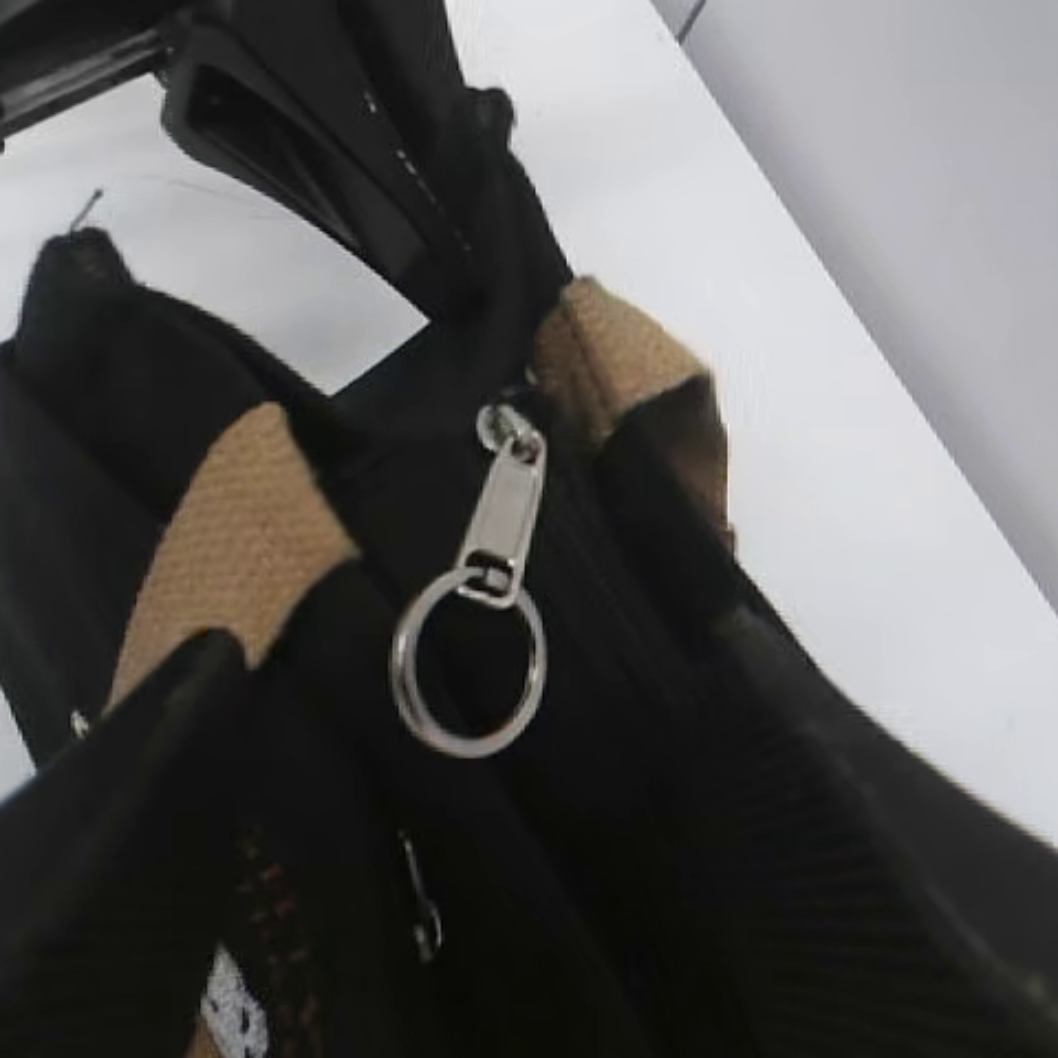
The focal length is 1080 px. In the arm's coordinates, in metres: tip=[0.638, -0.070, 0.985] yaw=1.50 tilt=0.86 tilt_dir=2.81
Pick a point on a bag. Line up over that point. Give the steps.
Bag: at (309, 838)
Spot straight below the gripper: (443, 741)
Gap right in the picture ≈ -0.014 m
Gap up in the picture ≈ -0.011 m
Picture right, in the arm's axes = (cos(yaw), sin(yaw)) = (cos(1.50), sin(1.50)) = (0.071, 0.997)
Picture up, in the arm's axes = (-sin(yaw), cos(yaw)) = (-0.997, 0.071)
Move = gap right × picture right + gap up × picture up = -0.014 × (0.071, 0.997) + (-0.011) × (-0.997, 0.071) = (0.010, -0.015) m
New position = tip + move = (0.638, -0.070) + (0.010, -0.015) = (0.648, -0.085) m
Distance to move = √(0.010² + (-0.015)²) = 0.018 m
Lined up before the move (within 0.02 m)? 0.018 < 0.02, so yes
